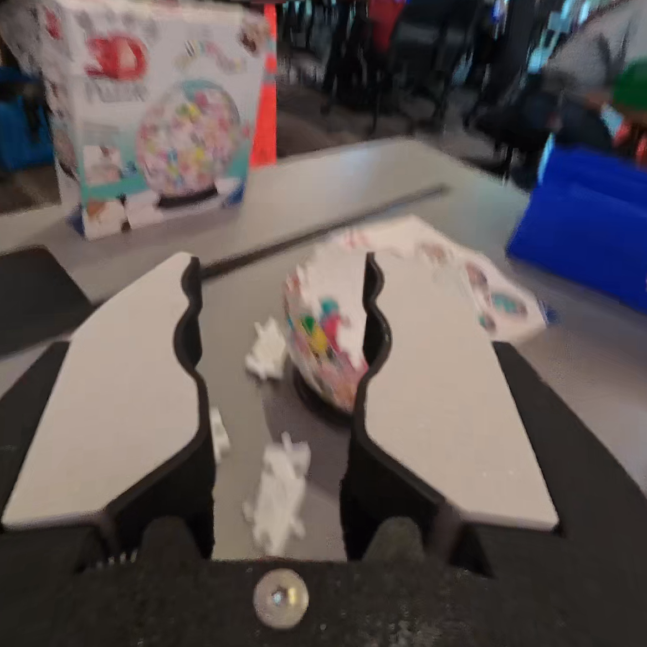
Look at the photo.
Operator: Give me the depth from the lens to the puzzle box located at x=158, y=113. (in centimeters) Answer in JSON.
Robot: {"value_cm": 36.9}
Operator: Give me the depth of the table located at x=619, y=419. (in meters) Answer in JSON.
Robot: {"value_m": 0.391}
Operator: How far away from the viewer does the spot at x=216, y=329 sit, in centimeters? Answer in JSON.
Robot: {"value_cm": 35.1}
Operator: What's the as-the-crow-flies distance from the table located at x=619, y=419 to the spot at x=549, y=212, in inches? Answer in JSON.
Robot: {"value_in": 9.3}
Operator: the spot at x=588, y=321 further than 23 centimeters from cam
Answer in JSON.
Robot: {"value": true}
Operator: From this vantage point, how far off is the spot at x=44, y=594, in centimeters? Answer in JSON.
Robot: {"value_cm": 5.0}
